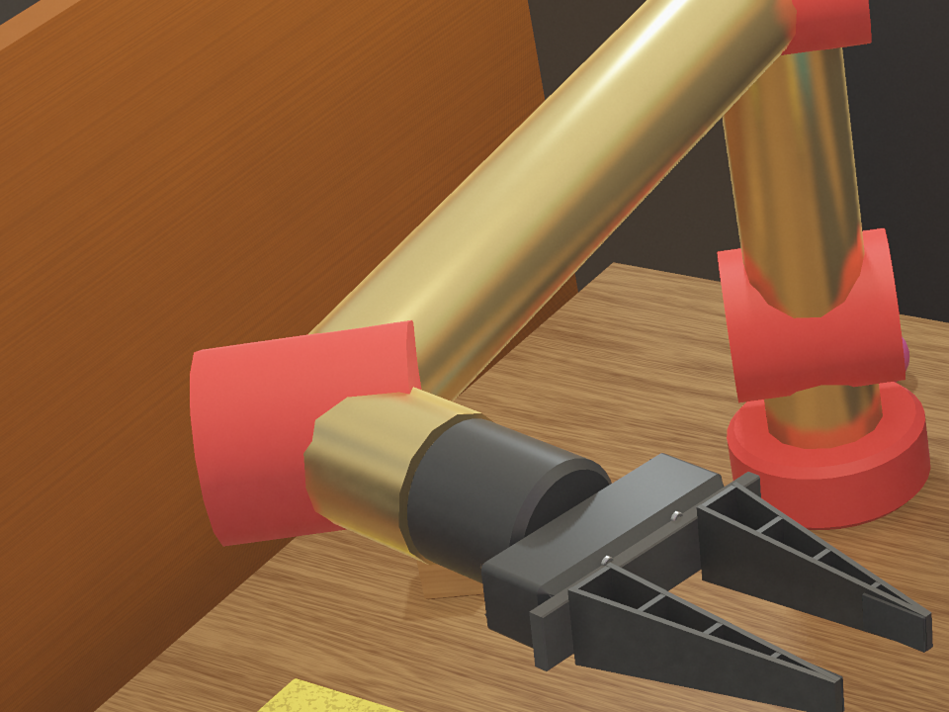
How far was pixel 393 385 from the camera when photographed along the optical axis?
3.563 feet

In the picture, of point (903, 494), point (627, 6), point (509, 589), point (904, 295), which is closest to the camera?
point (509, 589)

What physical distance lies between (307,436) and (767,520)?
0.169m

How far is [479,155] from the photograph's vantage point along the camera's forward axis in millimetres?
1669

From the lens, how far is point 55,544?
1.448 meters

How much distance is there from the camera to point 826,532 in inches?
57.41

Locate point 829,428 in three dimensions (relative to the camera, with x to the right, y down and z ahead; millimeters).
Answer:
(165, 34, 1450)

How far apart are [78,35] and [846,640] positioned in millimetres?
436

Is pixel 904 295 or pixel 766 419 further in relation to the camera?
pixel 904 295

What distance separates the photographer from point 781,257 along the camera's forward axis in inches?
54.87

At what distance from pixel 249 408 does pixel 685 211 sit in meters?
2.427

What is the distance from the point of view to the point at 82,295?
56.45 inches

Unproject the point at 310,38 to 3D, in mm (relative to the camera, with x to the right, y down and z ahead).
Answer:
(-80, -156, 1537)

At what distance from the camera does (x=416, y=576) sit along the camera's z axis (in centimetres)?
148.5

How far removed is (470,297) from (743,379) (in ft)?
1.028

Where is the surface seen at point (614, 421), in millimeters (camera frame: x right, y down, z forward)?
(71, 33, 1577)

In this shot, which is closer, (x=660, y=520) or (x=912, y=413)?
(x=660, y=520)

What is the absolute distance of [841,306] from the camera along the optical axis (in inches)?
55.73

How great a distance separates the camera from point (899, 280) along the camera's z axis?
6.187 feet

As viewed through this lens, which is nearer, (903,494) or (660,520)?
(660,520)

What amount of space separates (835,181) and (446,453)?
0.377m

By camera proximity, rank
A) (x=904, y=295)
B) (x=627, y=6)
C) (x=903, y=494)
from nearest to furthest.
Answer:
(x=903, y=494), (x=904, y=295), (x=627, y=6)

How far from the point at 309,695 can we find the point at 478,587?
127 mm
